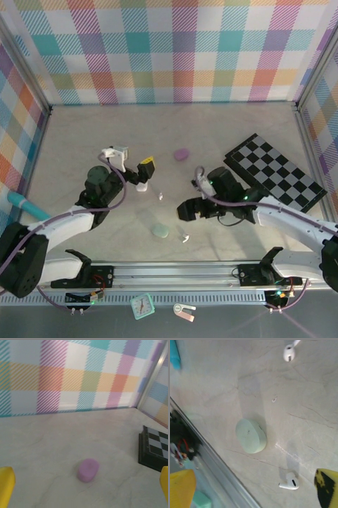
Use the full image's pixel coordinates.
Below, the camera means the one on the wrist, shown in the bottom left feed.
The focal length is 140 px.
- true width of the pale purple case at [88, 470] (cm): 4.4
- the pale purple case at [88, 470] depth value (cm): 32.6
